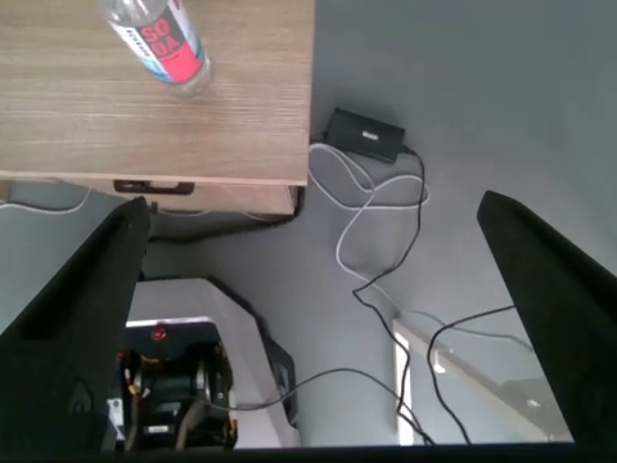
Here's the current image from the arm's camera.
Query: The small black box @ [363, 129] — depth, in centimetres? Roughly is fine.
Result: About 117 centimetres
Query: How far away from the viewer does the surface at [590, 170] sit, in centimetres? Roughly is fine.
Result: About 125 centimetres
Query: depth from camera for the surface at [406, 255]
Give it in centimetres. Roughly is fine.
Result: About 121 centimetres
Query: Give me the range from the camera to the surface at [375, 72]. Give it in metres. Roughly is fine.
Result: About 1.24 metres
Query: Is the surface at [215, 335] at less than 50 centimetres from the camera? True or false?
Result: False
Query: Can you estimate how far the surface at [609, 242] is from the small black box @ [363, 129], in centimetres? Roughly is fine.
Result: About 78 centimetres
